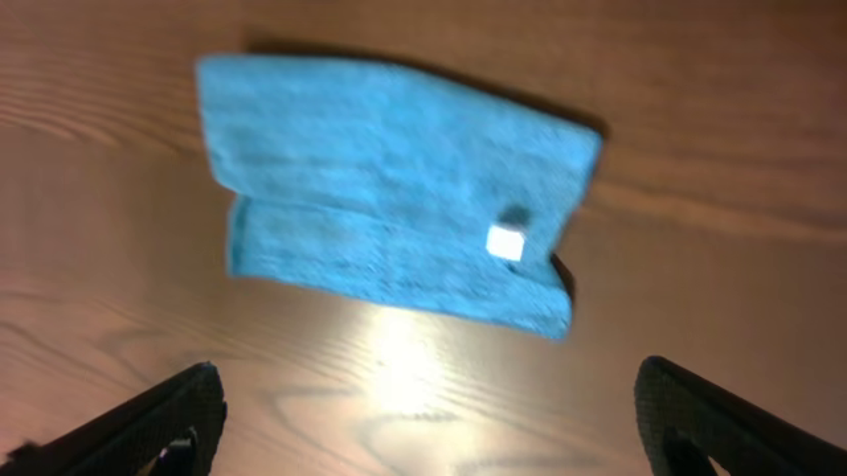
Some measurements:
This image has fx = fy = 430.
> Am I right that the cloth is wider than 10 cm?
yes
